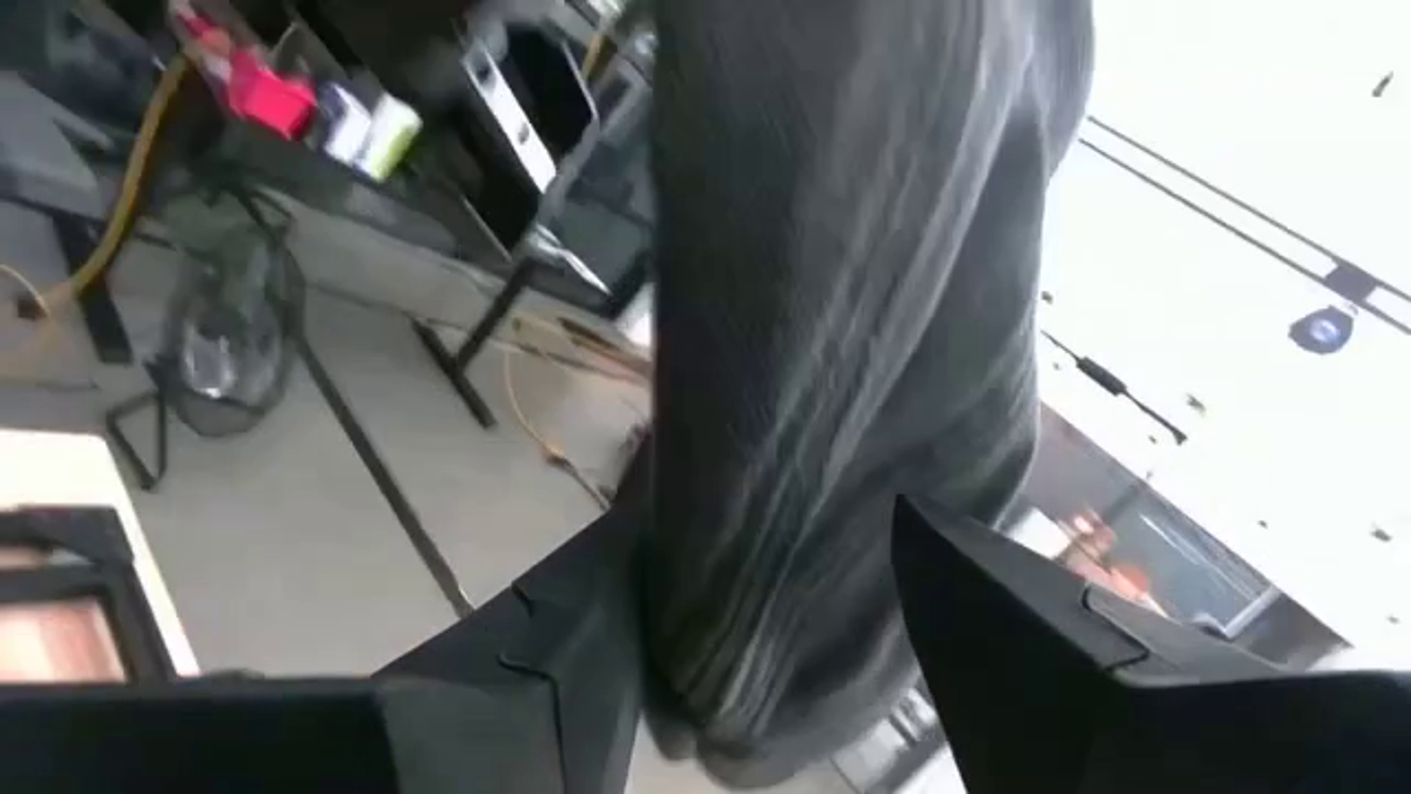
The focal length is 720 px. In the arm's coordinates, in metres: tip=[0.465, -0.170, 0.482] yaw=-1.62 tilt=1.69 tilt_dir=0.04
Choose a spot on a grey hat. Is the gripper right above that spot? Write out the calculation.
Grey hat: at (849, 331)
Where the gripper would land: (788, 518)
Offset right in the image ~ -0.012 m (measured in the arm's xy plane; from this camera angle, the point appears right of the landing spot)
Offset up in the image ~ -0.012 m (measured in the arm's xy plane; from this camera angle, the point appears above the landing spot)
Image right, in the arm's axes = (cos(yaw), sin(yaw)) = (cos(-1.62), sin(-1.62)) = (-0.049, -0.999)
Image up, in the arm's axes = (-sin(yaw), cos(yaw)) = (0.999, -0.049)
Move = offset right * image right + offset up * image up = -0.012 * (-0.049, -0.999) + (-0.012) * (0.999, -0.049) = (-0.011, 0.013) m
Goal = tip + move = (0.465, -0.170) + (-0.011, 0.013) = (0.454, -0.157) m
Distance to move = sqrt((-0.011)**2 + 0.013**2) = 0.017 m
Lined up (within 0.02 m)? 0.017 < 0.02, so yes
